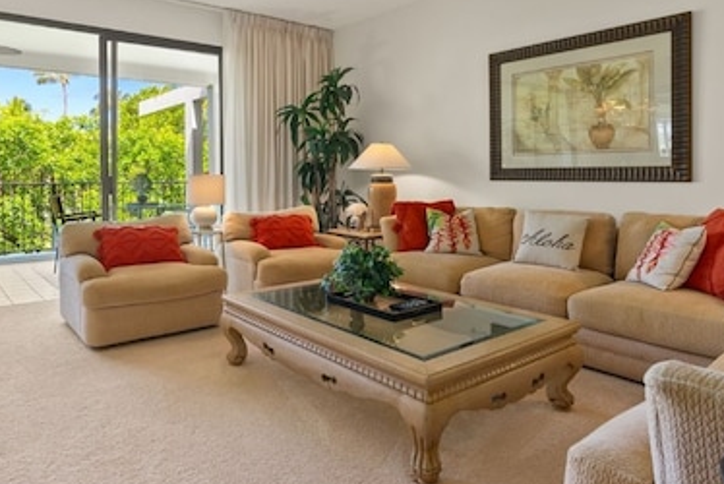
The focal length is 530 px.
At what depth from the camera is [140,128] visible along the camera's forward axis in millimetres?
7081

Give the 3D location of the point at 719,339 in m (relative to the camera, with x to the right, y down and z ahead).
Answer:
(1.53, 0.41, 2.71)

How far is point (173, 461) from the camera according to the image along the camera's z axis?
6.50 ft

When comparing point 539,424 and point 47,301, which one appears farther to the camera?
point 47,301

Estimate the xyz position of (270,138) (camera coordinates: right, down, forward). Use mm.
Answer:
(-979, -1089, 5379)

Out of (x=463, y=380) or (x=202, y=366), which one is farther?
(x=202, y=366)

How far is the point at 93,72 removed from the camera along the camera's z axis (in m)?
6.31

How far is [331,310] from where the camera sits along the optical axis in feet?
8.67

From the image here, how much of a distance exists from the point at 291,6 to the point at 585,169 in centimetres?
297

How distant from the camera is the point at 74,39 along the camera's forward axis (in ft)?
17.6

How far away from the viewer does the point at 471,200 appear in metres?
4.77

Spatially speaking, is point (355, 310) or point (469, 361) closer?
point (469, 361)

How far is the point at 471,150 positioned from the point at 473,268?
1323 mm

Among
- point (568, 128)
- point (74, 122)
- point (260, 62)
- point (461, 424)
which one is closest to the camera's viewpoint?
point (461, 424)

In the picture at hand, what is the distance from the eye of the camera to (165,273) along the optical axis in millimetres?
3265

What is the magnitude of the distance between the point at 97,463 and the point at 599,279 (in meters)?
2.93

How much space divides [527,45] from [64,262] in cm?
379

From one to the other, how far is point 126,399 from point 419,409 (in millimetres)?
1406

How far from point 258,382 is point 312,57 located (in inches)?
157

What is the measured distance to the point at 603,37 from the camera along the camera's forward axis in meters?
3.87

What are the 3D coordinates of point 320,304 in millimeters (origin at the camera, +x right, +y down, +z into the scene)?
(-231, 310, 2748)

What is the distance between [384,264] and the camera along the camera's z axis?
8.91 feet

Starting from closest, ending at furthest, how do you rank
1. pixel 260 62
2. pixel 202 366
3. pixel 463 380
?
1. pixel 463 380
2. pixel 202 366
3. pixel 260 62
